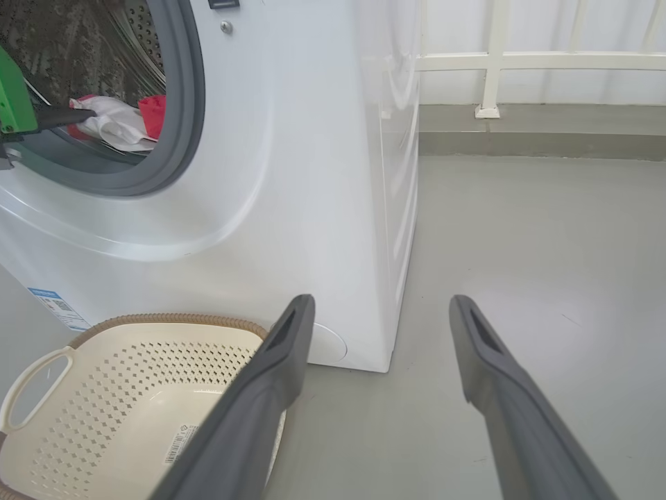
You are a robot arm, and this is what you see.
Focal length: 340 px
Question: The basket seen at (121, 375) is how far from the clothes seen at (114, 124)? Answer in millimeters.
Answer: Looks like 331 millimeters.

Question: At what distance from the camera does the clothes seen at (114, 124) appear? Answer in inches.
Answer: The camera is 16 inches from the clothes seen at (114, 124).

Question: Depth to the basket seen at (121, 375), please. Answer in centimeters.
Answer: Its depth is about 49 centimeters.

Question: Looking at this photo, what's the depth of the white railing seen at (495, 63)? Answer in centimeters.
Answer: That's 85 centimeters.

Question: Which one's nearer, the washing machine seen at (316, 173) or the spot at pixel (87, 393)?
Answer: The washing machine seen at (316, 173) is closer.

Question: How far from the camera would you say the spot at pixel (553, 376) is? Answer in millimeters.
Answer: I'd say 433 millimeters.

